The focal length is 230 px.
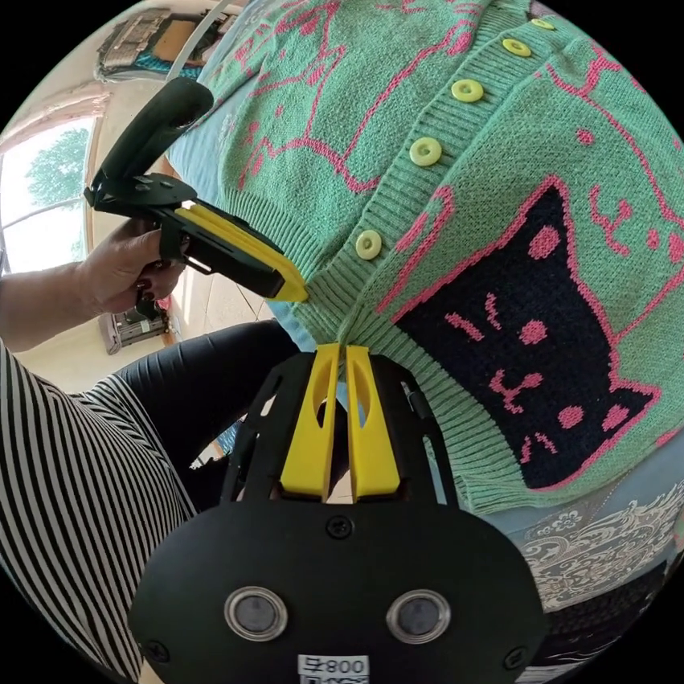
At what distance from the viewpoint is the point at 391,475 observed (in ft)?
0.199

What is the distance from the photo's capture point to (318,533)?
4.1cm

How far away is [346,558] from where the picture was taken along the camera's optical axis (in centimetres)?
3.5

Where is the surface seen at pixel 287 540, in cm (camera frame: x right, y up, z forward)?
(-1.3, -4.5, 3.8)

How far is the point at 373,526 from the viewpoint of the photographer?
4.2 centimetres

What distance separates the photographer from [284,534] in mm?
40

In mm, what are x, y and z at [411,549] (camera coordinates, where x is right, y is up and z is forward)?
(16, -47, 37)

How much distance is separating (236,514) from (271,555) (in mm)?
14

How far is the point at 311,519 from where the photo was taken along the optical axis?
0.043 m

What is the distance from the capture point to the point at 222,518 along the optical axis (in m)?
0.041

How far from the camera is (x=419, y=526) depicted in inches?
1.64

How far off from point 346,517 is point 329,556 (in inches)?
0.42

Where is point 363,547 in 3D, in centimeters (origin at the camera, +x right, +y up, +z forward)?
(0.5, -4.6, 3.8)

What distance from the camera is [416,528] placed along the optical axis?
0.135ft
